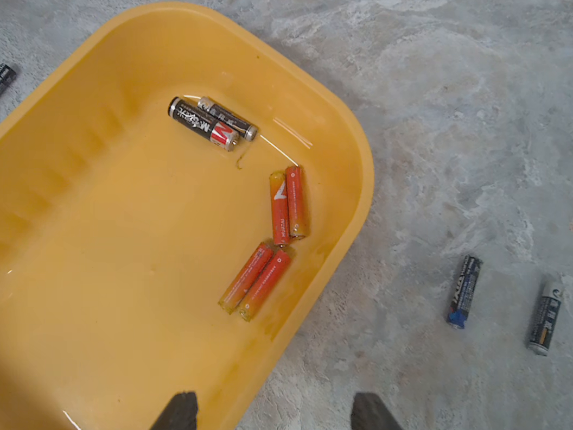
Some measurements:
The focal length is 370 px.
<question>For the next grasp on the orange battery at pixel 240,285, shift left or shift right? Tell me briefly.</question>
<answer>Left, that's it.</answer>
<question>Whether the yellow box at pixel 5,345 is to the gripper's right.</question>
<answer>nope</answer>
<question>How far away along the pointing direction is the yellow box from the gripper fingertips? A rough figure will do. Tell me briefly.</question>
<answer>Approximately 4 in.</answer>
